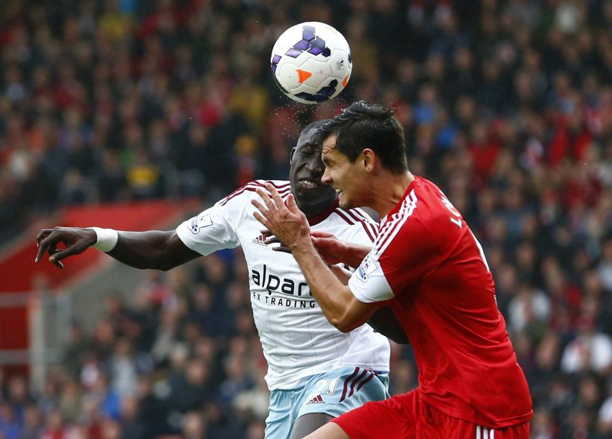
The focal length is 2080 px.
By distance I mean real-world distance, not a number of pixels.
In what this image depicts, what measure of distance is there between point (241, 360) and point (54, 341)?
28.2 feet

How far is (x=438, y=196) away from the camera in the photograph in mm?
9703

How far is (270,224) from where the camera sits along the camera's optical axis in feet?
32.4

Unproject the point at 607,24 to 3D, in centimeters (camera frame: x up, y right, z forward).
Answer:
(297, 460, 3180)

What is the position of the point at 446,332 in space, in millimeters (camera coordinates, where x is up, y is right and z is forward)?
(-524, 651, 9648)

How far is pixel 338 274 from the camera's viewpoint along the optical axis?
10578 mm

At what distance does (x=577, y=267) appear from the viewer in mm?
23891

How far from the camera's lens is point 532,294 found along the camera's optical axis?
77.5 ft

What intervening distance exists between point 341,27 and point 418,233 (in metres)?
26.6

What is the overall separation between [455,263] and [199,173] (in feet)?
81.2

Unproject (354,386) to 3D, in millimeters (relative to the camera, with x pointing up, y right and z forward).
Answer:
(-940, 274, 11703)

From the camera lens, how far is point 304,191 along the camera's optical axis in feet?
38.4

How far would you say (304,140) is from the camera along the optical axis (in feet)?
38.5

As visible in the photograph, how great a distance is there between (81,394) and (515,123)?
23.4 feet

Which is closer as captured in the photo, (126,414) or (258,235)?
(258,235)

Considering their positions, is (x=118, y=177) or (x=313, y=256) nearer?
(x=313, y=256)

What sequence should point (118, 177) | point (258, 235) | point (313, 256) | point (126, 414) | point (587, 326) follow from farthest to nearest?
point (118, 177) → point (126, 414) → point (587, 326) → point (258, 235) → point (313, 256)

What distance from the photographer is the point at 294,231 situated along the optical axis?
9773mm

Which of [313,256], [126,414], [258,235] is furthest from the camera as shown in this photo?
[126,414]

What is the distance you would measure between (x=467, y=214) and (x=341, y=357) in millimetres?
14767

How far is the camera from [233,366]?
2489 centimetres

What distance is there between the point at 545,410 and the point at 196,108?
16.8 m

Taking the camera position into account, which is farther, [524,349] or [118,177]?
[118,177]
